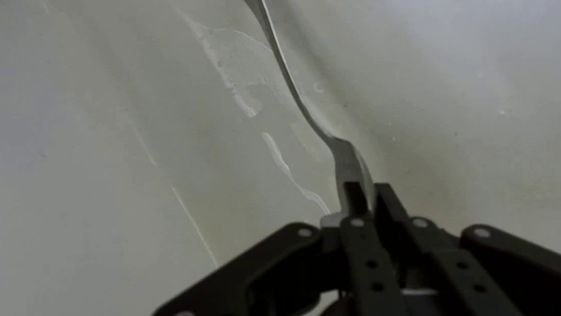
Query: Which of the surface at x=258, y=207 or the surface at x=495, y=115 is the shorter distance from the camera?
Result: surface at x=495, y=115
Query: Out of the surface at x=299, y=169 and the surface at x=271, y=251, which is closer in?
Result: surface at x=271, y=251
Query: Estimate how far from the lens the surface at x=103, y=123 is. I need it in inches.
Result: 10.1
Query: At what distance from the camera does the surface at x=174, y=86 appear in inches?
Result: 10.3
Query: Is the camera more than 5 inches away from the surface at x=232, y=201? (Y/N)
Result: Y
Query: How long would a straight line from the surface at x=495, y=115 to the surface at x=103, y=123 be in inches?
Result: 9.5
